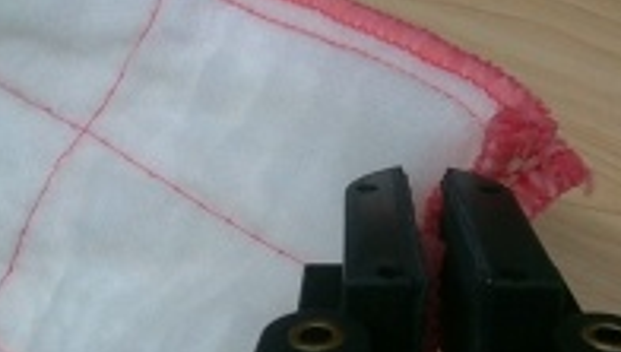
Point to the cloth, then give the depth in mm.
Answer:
[77,233], 120 mm

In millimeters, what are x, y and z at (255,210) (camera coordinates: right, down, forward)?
(-9, 6, 113)

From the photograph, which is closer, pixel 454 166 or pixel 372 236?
pixel 372 236

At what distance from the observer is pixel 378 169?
0.109 m

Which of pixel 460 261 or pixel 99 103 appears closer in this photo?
pixel 460 261

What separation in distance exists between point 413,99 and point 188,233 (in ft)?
0.141

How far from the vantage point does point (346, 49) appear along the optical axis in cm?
11.4

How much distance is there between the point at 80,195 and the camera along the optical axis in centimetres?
12.2

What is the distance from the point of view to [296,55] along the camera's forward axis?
0.116 meters

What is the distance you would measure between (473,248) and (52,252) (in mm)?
76

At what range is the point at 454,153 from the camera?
0.106m

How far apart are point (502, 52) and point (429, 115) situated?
0.128m

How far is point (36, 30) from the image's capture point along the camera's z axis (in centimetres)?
12.5

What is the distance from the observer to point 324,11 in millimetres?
118

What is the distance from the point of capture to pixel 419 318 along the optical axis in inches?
2.86

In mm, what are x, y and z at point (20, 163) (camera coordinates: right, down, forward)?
(-51, -2, 124)

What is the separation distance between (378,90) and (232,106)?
2.5cm
